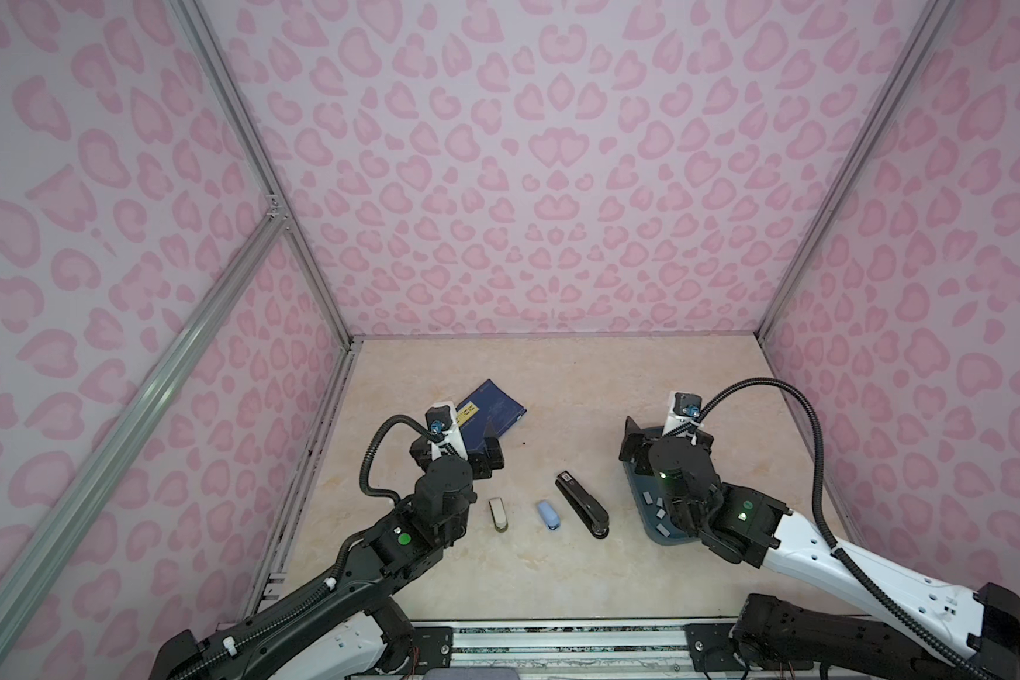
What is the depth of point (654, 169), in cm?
92.3
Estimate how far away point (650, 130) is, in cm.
86.7
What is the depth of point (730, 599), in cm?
79.4
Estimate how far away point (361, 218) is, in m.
1.00
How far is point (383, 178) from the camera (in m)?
0.93
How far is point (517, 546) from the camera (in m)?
0.87
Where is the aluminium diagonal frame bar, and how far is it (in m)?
(186, 350), 0.673 m
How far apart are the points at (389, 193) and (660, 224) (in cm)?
61.6
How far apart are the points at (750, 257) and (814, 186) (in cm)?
19.5
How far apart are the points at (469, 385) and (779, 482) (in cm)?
75.4
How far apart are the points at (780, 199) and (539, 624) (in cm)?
100.6
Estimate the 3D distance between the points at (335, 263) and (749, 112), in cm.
96.6
